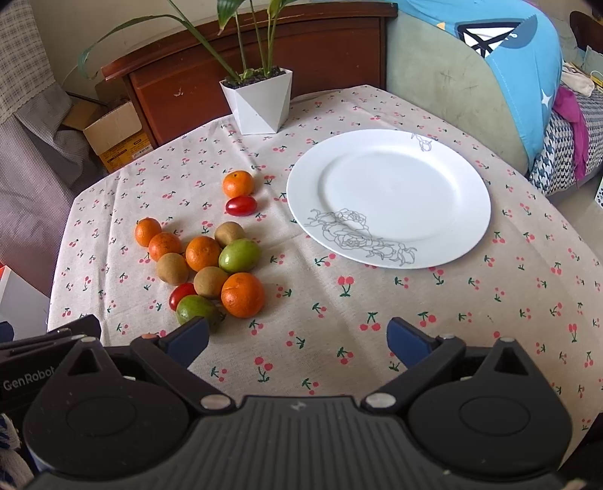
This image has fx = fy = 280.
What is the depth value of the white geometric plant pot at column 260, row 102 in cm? About 33.3 cm from the camera.
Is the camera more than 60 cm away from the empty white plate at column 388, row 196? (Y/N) N
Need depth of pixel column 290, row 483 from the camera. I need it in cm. Pixel column 290, row 483 sits about 3.5 cm away.
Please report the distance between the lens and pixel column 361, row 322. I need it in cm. Roughly 19.3 cm from the viewpoint.
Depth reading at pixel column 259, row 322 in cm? The camera is 20.3 cm from pixel column 259, row 322.
